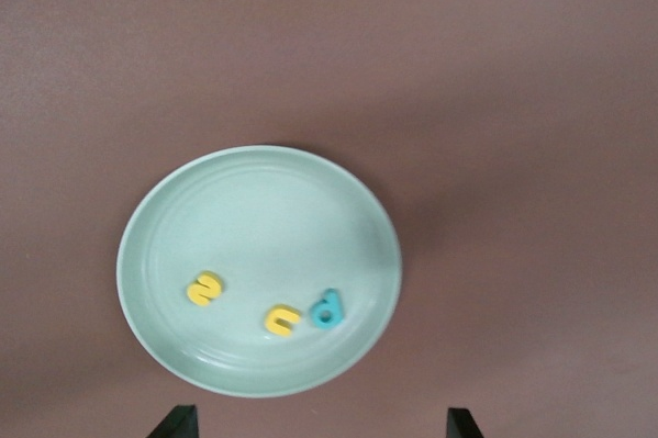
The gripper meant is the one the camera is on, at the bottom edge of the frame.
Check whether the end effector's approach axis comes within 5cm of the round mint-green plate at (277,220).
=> No.
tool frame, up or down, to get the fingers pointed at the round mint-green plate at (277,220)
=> up
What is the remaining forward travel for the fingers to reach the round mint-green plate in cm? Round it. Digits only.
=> 16
